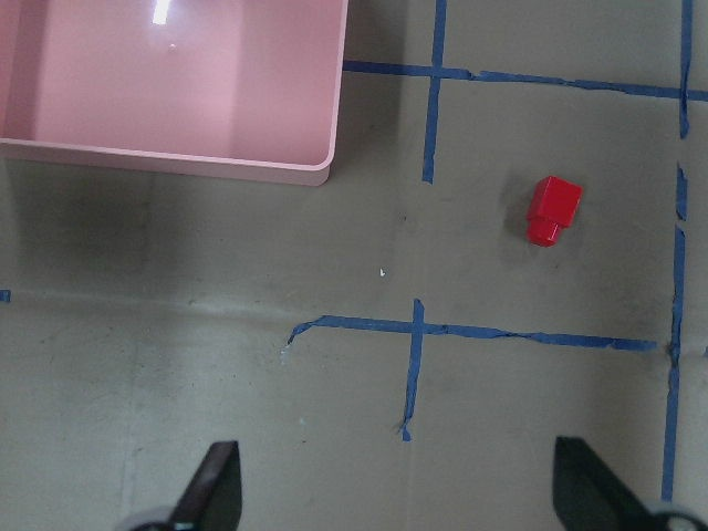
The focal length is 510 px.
(1) How much distance separates the camera from pixel (x=427, y=61)?
Solution: Estimated at 482 millimeters.
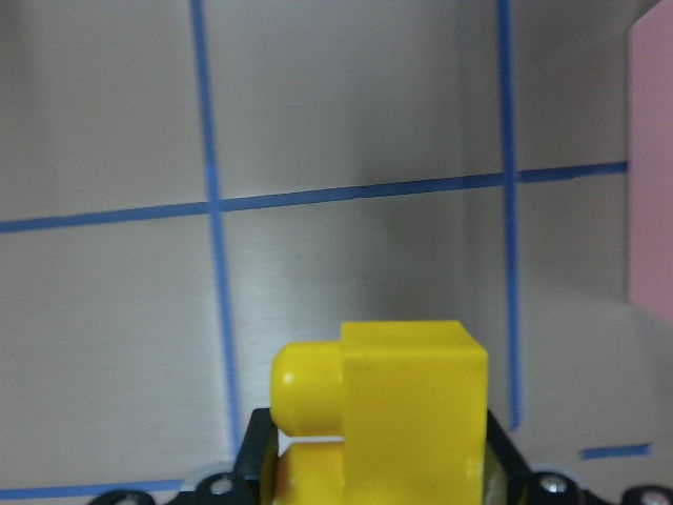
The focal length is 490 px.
(2) How much distance separates the camera from the yellow block located at (x=400, y=406)?
Solution: Estimated at 133 millimeters.
